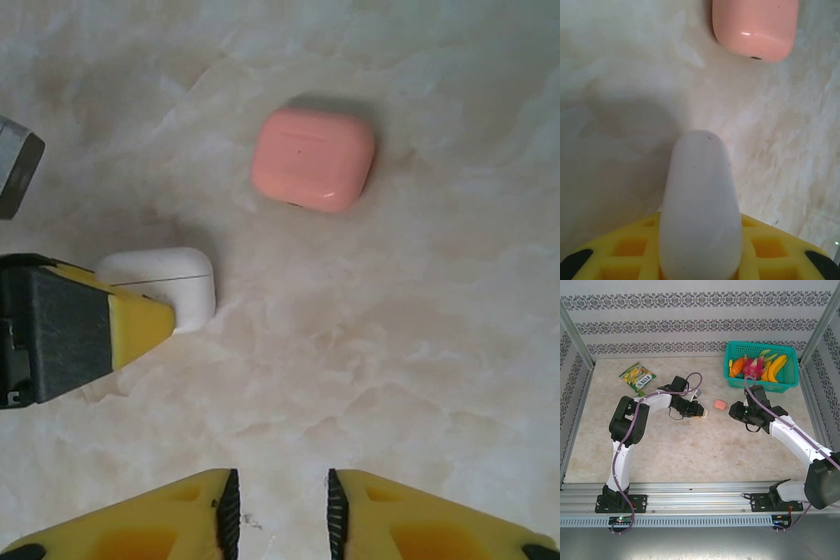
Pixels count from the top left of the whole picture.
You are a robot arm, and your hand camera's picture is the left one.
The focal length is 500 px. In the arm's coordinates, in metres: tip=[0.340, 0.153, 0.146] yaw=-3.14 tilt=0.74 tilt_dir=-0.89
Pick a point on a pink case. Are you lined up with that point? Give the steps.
Pink case: pixel (313, 156)
Spot straight below the gripper: (440, 416)
Error right in the picture ≈ -0.047 m
Error up in the picture ≈ 0.116 m
Picture right, in the arm's axes = (cos(yaw), sin(yaw)) = (cos(-3.14), sin(-3.14)) = (-1.000, -0.002)
Picture up, in the arm's axes = (-sin(yaw), cos(yaw)) = (0.002, -1.000)
Move = error right × picture right + error up × picture up = -0.047 × (-1.000, -0.002) + 0.116 × (0.002, -1.000) = (0.047, -0.116) m
Goal = tip + move = (0.340, 0.153) + (0.047, -0.116) = (0.387, 0.037) m
Distance to move = √(0.047² + (-0.116)²) = 0.125 m
Lined up (within 0.02 m)? 0.125 ≥ 0.02, so no
